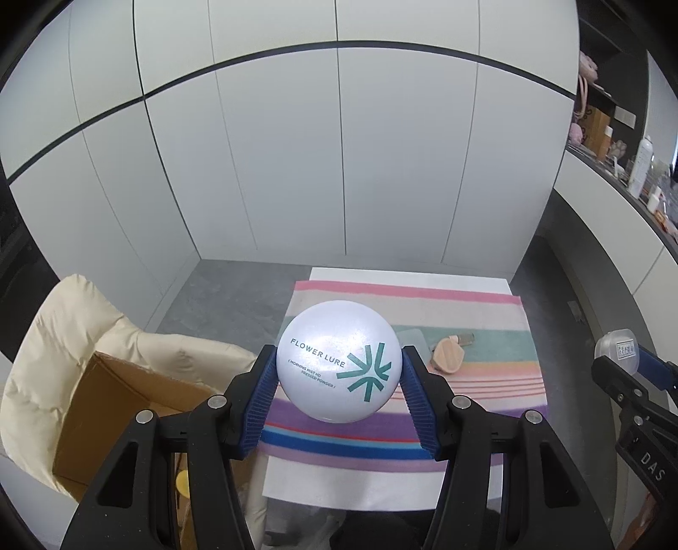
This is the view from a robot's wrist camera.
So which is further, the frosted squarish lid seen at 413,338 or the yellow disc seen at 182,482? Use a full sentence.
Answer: Comparing the yellow disc seen at 182,482 and the frosted squarish lid seen at 413,338, the more distant object is the frosted squarish lid.
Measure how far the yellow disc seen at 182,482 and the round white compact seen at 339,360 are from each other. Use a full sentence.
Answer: A string stretched from the yellow disc seen at 182,482 to the round white compact seen at 339,360 would measure 45.1 centimetres.
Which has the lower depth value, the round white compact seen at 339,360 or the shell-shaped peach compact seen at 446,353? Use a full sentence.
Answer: Comparing how far the round white compact seen at 339,360 and the shell-shaped peach compact seen at 446,353 are from the camera, the nearer is the round white compact.
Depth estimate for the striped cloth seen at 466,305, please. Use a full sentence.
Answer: Looking through the camera, the striped cloth seen at 466,305 is about 57.5 centimetres away.
